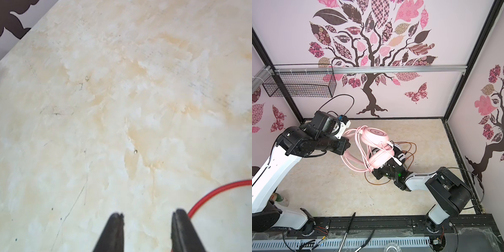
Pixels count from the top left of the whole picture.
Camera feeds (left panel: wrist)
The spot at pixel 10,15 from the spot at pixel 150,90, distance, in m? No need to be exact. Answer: roughly 0.47 m
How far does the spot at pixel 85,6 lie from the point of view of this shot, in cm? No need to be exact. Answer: roughly 45 cm
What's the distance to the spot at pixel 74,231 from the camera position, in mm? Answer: roughly 250 mm
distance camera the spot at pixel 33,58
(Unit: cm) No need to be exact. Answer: roughly 47 cm
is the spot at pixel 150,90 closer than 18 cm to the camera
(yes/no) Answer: no
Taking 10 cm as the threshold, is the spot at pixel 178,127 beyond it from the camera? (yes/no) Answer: yes
